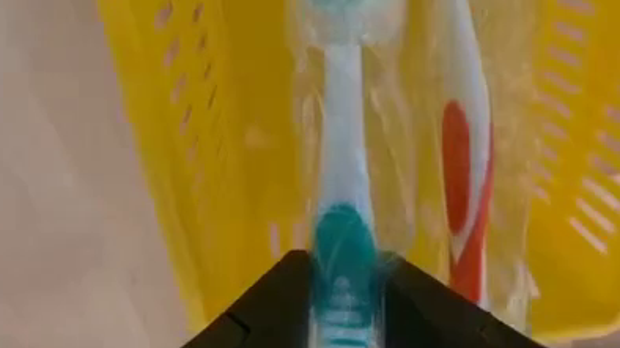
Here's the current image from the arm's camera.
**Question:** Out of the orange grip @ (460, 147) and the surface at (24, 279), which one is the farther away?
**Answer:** The surface at (24, 279)

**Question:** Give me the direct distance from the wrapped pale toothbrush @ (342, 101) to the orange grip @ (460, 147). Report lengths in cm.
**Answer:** 3.2 cm

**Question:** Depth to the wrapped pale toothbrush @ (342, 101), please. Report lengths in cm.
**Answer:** 9.4 cm

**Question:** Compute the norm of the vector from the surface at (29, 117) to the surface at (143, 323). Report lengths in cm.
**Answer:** 9.0 cm

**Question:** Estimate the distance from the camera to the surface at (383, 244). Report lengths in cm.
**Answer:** 10.3 cm

